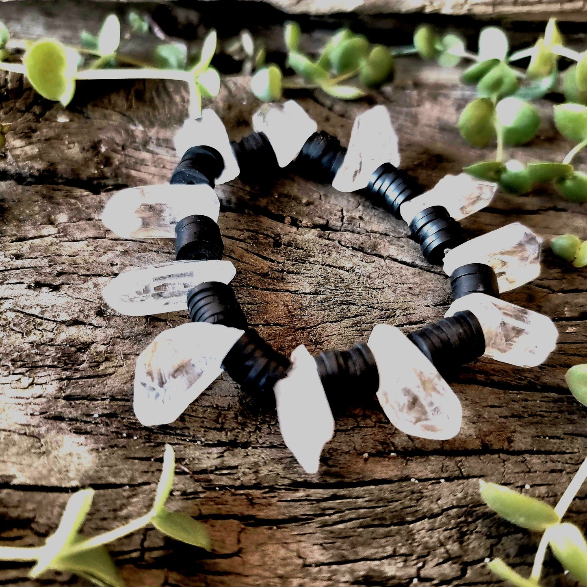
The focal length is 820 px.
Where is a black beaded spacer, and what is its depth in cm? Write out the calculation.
Pixel: (451, 341)
Edges: (419, 348), (483, 334)
Size in the image = sqrt((483 - 419)^2 + (348 - 334)^2) = 66 px
True size: about 1.3 cm
Distance from the camera = focal length * true size / size in the image = 820 * 1.3 / 66 = 16.2 cm
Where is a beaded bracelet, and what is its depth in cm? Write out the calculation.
Pixel: (345, 368)
Edges: (105, 224), (549, 319)
Size in the image = sqrt((549 - 105)^2 + (319 - 224)^2) = 454 px
True size: about 9.5 cm
Distance from the camera = focal length * true size / size in the image = 820 * 9.5 / 454 = 17.2 cm
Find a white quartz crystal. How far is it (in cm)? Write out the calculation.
Pixel: (163, 285)
Edges: (104, 300), (233, 266)
Size in the image = sqrt((233 - 104)^2 + (300 - 266)^2) = 133 px
True size: about 2.8 cm
Distance from the camera = focal length * true size / size in the image = 820 * 2.8 / 133 = 17.3 cm
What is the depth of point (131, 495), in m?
0.15
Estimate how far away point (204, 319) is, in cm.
16.6
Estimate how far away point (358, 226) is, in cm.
19.5
